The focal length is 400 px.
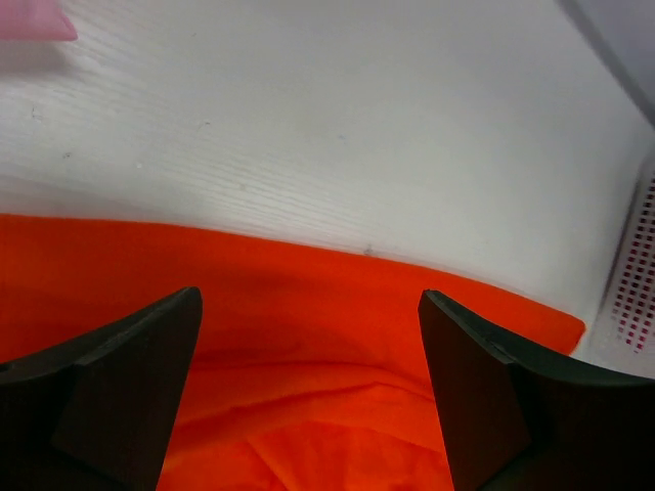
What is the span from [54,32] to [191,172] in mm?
86

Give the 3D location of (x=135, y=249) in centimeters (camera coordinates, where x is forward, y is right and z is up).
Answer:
(20.2, -9.5, 0.1)

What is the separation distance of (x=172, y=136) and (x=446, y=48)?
0.207 metres

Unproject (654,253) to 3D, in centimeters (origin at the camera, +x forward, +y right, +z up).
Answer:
(49.8, 41.7, -0.2)

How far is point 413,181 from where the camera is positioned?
0.992 feet

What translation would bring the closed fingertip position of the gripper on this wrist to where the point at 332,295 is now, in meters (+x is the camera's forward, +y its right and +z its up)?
(0.126, 0.011, -0.013)

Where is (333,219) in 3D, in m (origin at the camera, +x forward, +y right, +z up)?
(0.269, 0.006, 0.022)

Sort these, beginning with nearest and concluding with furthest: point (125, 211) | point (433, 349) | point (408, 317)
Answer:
point (433, 349) < point (125, 211) < point (408, 317)

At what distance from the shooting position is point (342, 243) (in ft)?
0.915

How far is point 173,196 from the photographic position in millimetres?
209

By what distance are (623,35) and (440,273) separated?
1.073 ft

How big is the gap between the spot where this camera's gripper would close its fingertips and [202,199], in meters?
0.102

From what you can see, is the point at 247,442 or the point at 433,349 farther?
the point at 247,442

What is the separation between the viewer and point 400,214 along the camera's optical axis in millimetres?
303

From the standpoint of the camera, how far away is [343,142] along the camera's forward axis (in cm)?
25.9

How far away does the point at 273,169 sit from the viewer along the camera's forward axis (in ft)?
0.777

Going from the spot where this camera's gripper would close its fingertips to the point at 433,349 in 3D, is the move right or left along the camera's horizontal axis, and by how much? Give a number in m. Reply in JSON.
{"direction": "right", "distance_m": 0.042}

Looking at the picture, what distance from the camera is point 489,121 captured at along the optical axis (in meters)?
0.334

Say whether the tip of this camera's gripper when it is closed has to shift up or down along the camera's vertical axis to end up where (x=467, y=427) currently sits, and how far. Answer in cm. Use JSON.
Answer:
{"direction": "down", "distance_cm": 2.8}

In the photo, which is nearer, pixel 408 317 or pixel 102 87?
pixel 102 87

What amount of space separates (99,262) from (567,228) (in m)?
0.468

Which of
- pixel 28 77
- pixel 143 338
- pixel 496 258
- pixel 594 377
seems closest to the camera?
pixel 594 377

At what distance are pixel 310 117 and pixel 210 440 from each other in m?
0.207

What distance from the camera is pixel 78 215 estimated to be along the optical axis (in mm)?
187

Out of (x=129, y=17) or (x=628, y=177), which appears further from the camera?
(x=628, y=177)

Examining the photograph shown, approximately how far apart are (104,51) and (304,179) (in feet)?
0.398

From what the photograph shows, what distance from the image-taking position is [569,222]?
45.3 cm
